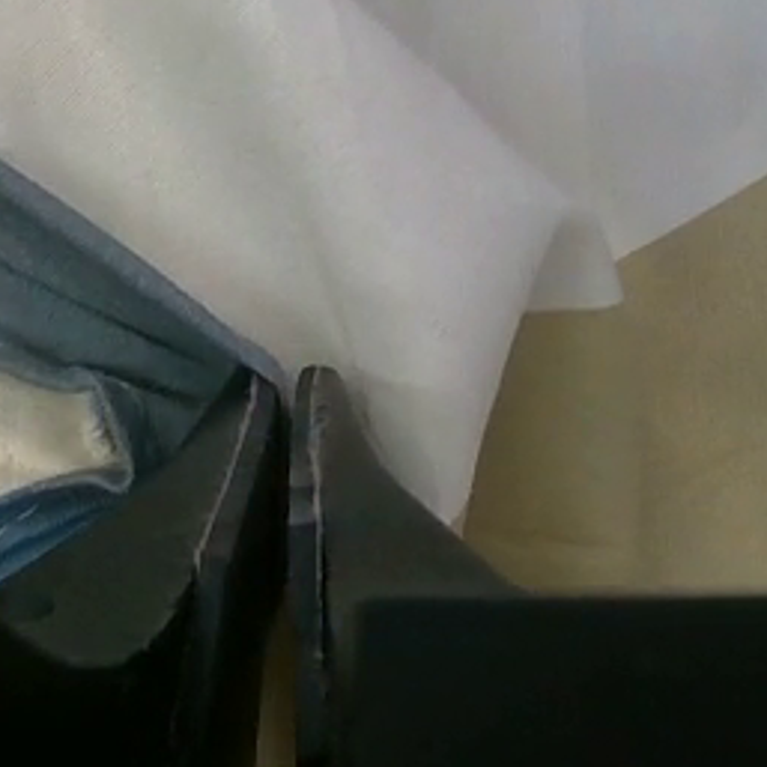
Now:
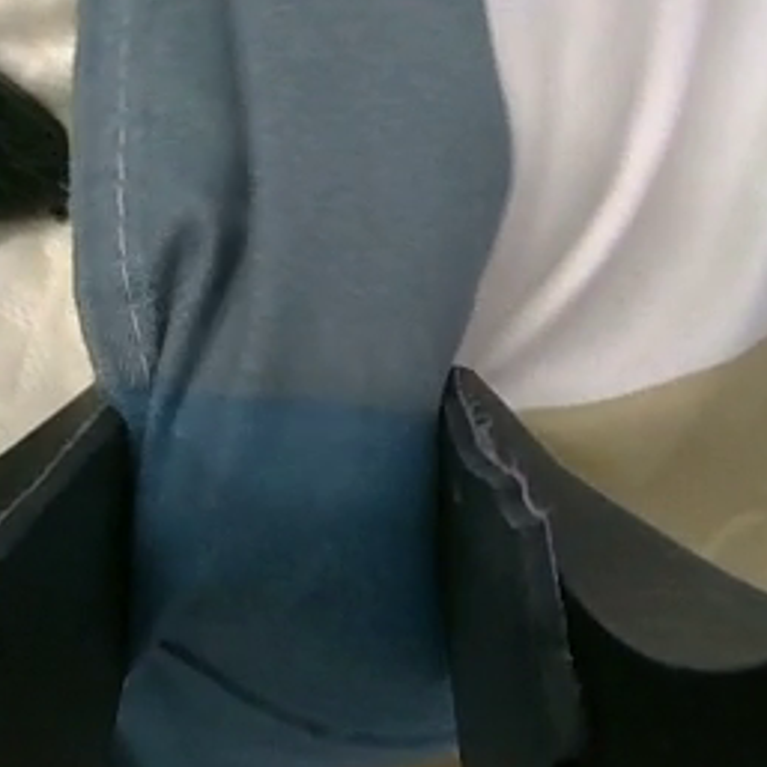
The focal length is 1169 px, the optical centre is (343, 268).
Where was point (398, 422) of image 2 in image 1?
moved
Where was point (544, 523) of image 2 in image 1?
on the gripper
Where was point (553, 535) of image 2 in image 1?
on the gripper
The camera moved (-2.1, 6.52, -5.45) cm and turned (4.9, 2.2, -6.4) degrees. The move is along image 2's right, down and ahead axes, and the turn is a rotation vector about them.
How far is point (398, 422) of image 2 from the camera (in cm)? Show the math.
Same point in image 1: it moved, so can't triangulate
Depth by eye ≈ 12.6 cm
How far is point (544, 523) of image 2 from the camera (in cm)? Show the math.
Same point in image 1: it moves with the camera, so can't triangulate
Depth by eye ≈ 9.3 cm
